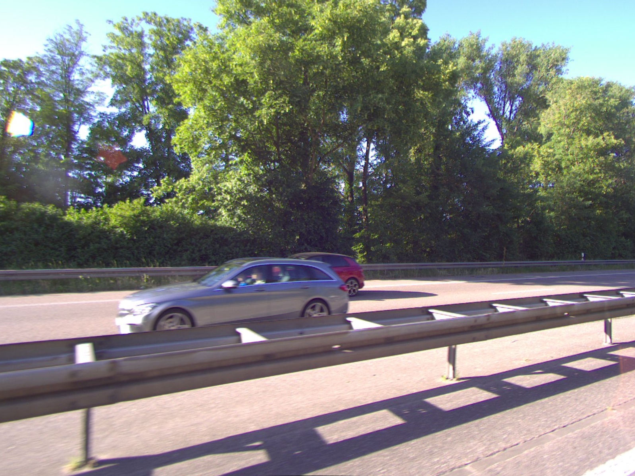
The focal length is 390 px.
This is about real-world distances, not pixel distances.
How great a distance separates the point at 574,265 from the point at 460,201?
1253 cm

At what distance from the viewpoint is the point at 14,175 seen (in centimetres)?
2837

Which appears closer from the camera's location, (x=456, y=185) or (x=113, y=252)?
(x=113, y=252)

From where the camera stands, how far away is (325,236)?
2153 cm

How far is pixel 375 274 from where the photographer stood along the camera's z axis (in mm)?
9141

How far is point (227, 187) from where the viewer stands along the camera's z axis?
18515mm

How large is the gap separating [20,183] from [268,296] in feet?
97.3

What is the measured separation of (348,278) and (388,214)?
14.7 metres

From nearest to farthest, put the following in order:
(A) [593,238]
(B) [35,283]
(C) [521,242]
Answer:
1. (B) [35,283]
2. (C) [521,242]
3. (A) [593,238]

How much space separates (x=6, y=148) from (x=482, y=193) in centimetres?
3908

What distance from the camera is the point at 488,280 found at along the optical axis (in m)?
18.6

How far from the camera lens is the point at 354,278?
28.4 ft

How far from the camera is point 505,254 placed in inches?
1122

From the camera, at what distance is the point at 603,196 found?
3675cm

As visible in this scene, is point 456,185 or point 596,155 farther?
point 596,155

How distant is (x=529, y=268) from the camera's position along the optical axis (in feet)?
88.6

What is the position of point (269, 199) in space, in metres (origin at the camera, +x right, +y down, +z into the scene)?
(-2.40, -1.85, 19.65)

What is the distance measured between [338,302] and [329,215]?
44.1ft

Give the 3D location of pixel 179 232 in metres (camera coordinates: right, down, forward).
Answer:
(-6.22, -0.25, 17.58)

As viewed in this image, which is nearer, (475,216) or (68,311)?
(68,311)

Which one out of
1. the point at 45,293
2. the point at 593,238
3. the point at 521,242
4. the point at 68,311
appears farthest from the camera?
the point at 593,238

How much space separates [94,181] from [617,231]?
48.6 meters

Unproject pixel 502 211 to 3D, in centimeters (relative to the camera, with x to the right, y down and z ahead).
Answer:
(1260, -173, 2675)
